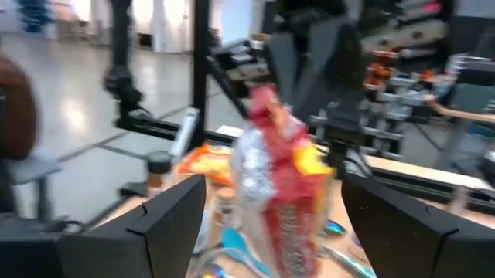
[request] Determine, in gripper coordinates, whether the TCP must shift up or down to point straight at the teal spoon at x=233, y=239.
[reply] down
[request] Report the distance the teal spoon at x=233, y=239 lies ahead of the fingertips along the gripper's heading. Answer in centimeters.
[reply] 20.7 centimeters
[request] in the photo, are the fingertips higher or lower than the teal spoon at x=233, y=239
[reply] higher
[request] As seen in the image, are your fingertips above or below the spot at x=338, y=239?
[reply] above
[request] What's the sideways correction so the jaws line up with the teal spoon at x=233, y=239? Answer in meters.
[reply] 0.035 meters left
